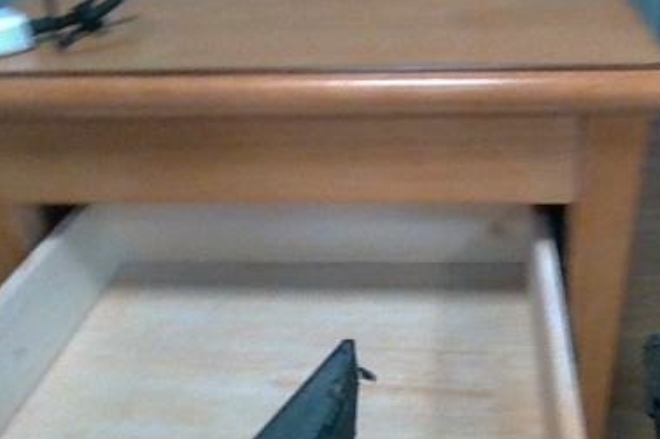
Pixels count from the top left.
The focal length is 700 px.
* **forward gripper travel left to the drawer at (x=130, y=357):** 277 mm.
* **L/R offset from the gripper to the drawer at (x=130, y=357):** Left 214 mm.
